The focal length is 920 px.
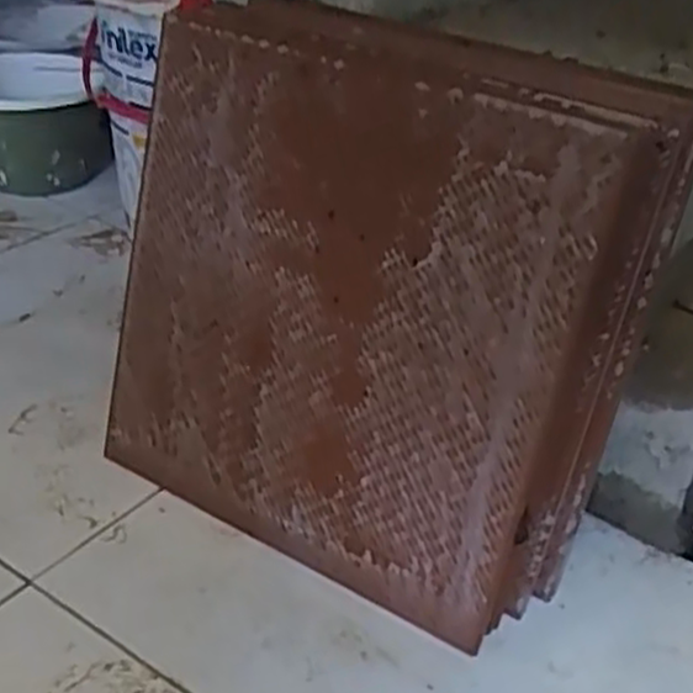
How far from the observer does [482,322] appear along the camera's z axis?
650mm

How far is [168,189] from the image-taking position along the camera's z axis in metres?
0.784

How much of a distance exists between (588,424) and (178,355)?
1.172ft

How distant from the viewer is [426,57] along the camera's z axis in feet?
2.262

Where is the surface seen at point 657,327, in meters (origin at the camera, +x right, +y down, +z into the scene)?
(0.285, -0.017, 0.830)

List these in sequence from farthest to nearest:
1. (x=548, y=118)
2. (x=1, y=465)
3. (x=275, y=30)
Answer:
(x=1, y=465) > (x=275, y=30) > (x=548, y=118)

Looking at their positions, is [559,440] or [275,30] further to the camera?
[275,30]

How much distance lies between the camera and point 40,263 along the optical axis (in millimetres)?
1218

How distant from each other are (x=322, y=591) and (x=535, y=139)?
15.43 inches

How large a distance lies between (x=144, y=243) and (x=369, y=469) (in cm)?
28.1

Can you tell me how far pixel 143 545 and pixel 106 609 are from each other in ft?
0.259

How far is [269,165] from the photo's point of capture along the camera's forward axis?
0.720m

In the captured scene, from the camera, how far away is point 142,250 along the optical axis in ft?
2.650

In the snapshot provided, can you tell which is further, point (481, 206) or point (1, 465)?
point (1, 465)

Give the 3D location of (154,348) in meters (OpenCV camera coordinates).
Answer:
(-0.169, 0.002, 0.817)

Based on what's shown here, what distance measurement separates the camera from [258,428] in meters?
0.772

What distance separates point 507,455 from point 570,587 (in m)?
0.182

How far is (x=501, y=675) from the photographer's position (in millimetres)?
685

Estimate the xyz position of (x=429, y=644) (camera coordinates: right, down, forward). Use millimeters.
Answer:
(65, 231, 698)

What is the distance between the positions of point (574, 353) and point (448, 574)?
200mm

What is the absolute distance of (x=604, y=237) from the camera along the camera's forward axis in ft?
1.962

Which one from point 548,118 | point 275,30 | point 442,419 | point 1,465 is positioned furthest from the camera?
point 1,465

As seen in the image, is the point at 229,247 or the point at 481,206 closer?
the point at 481,206
